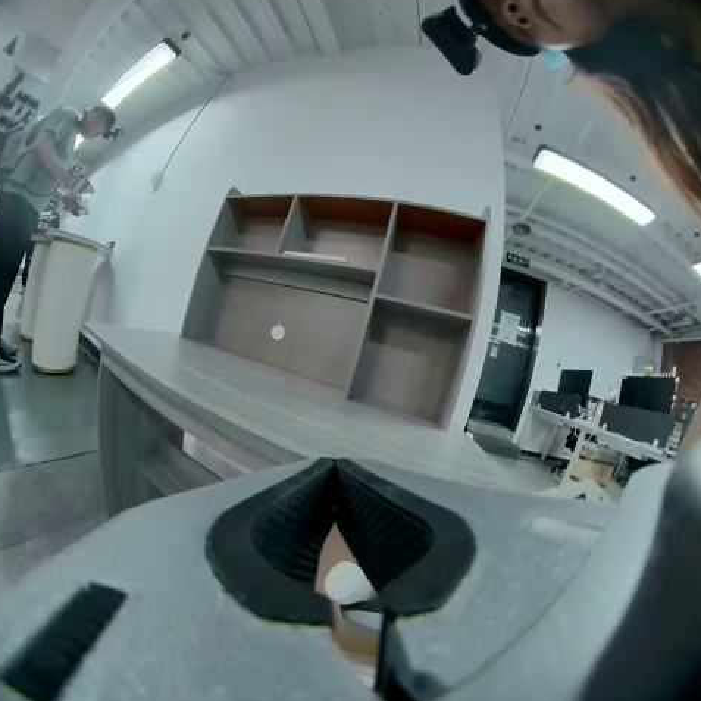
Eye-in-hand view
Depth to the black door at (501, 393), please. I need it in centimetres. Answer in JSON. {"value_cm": 288.7}
